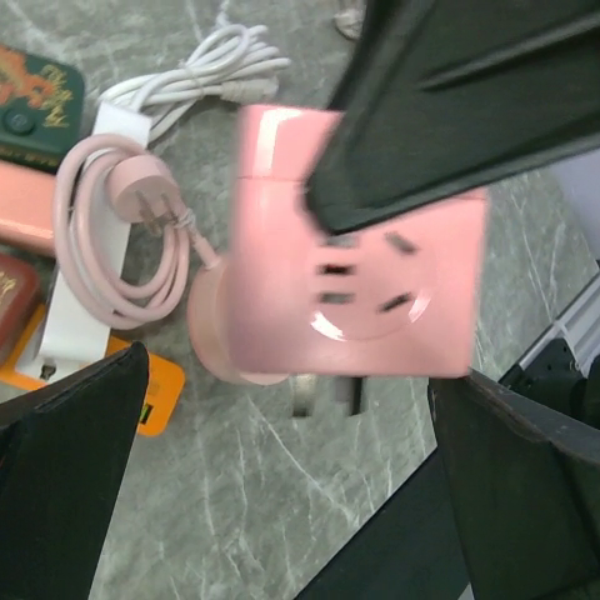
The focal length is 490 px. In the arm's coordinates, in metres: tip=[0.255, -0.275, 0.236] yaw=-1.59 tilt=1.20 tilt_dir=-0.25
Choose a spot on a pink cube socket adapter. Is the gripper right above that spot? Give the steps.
Pink cube socket adapter: at (375, 300)
Going straight down, the gripper lands at: (286, 361)
Error right in the picture ≈ -0.003 m
Error up in the picture ≈ 0.008 m
Picture right, in the arm's axes = (cos(yaw), sin(yaw)) = (cos(-1.59), sin(-1.59)) = (-0.019, -1.000)
Picture up, in the arm's axes = (-sin(yaw), cos(yaw)) = (1.000, -0.019)
Move = error right * picture right + error up * picture up = -0.003 * (-0.019, -1.000) + 0.008 * (1.000, -0.019) = (0.008, 0.003) m
New position = tip + move = (0.255, -0.275) + (0.008, 0.003) = (0.263, -0.272) m
Distance to move = sqrt(0.008^2 + 0.003^2) = 0.009 m
Lined up (within 0.02 m)? 0.009 < 0.02, so yes
